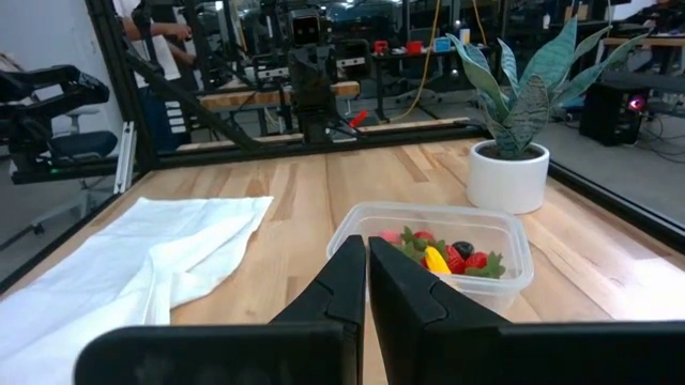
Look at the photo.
how far left-right is the dark berry at (465,247) relative to the hand
Measure in centimeters. Round it. Use a full sentence. The sideways correction needed to align the end effector with the dark berry at (465,247) is 12 centimetres right.
How big is the gap between the gripper tips and the white pot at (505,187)? Measure in centimeters. Round it. Use a full sentence. The separation between the fingertips and the white pot measures 41 centimetres.
I need the approach-axis distance from the fingertips to the dark berry at (465,247). Measure in centimeters. Round it. Use a full sentence. Measured along the approach axis, the fingertips are short of the dark berry at (465,247) by 22 centimetres.
